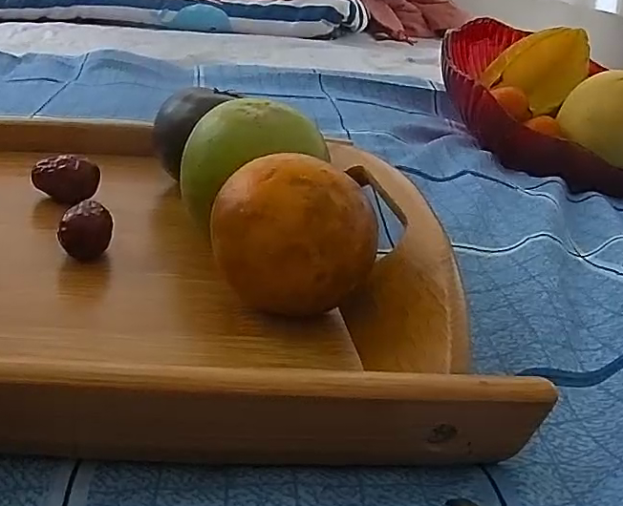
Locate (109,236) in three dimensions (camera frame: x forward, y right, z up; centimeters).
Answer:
(25.0, -7.2, 0.7)

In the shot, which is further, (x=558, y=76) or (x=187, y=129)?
(x=558, y=76)

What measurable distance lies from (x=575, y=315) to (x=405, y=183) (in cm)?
8.6

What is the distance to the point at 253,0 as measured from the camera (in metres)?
1.112

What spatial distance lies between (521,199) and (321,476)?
0.276 m

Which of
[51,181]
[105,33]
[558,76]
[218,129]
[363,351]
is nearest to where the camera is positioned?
[363,351]

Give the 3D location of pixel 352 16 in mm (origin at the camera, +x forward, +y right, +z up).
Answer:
(1168, 76, 401)

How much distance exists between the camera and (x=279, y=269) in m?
0.215

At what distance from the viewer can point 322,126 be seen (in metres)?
0.522

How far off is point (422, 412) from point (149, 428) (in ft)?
0.218

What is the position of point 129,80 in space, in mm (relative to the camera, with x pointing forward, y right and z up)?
(579, -150, 148)

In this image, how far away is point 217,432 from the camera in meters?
0.164

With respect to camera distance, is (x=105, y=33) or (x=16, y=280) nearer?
(x=16, y=280)

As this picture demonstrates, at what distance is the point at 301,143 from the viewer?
264mm

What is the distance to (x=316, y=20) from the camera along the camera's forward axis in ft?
3.691

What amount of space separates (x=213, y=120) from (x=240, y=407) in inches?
5.55

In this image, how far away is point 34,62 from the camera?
60.5 centimetres

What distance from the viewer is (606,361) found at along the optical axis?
23.9cm

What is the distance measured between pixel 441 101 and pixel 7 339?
0.517 metres

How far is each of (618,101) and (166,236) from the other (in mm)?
362

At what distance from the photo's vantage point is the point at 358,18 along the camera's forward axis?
1196 mm

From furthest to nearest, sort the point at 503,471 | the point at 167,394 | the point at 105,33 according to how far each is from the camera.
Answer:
1. the point at 105,33
2. the point at 503,471
3. the point at 167,394

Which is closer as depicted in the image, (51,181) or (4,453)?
(4,453)
